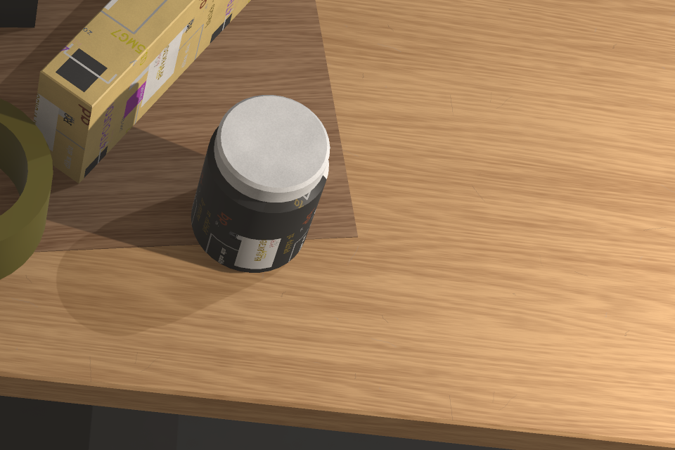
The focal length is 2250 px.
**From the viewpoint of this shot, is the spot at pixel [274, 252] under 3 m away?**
yep

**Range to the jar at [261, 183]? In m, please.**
1.24 m

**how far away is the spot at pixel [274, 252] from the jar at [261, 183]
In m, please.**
0.07 m

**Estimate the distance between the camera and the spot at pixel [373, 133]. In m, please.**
1.39 m

